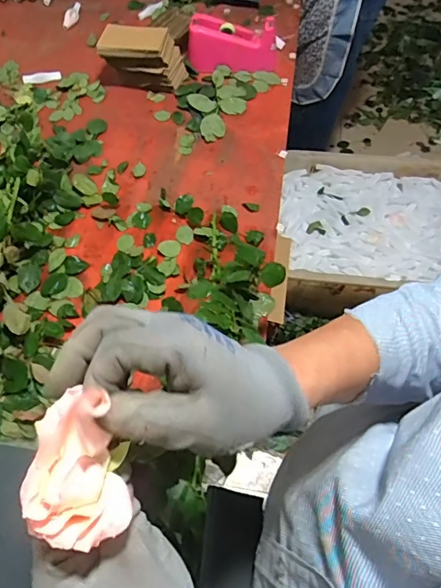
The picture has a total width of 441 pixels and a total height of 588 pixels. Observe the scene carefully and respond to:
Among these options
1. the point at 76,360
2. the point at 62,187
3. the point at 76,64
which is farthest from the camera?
the point at 76,64

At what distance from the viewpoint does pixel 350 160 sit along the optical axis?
155.5cm

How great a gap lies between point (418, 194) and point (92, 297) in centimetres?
124.5

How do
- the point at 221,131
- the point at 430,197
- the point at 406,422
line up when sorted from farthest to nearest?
the point at 430,197, the point at 221,131, the point at 406,422

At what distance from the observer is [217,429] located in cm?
27.1

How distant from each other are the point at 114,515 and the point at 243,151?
79.3 cm

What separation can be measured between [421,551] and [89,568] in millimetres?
172

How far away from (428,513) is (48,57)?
1.206 meters

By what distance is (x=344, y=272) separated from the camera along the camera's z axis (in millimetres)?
1392

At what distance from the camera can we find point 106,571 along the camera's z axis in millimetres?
270

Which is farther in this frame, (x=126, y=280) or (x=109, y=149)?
(x=109, y=149)

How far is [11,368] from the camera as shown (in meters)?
0.686

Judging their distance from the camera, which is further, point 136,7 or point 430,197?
point 430,197

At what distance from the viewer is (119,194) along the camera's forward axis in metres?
0.859

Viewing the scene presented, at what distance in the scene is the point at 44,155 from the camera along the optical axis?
84.1 centimetres

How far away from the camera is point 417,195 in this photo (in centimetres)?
157.2

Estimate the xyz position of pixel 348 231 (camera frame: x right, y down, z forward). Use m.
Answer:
(0.386, -0.205, 1.463)

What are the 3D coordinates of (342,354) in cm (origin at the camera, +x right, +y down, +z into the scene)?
(8.1, 3.9, 33.9)

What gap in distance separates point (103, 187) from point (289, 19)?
72.8 centimetres

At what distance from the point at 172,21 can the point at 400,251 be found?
2.997ft

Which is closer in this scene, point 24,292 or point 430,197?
point 24,292

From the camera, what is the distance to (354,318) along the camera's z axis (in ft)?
1.257

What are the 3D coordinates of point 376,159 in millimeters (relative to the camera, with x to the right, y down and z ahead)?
(510, -458, 1553)
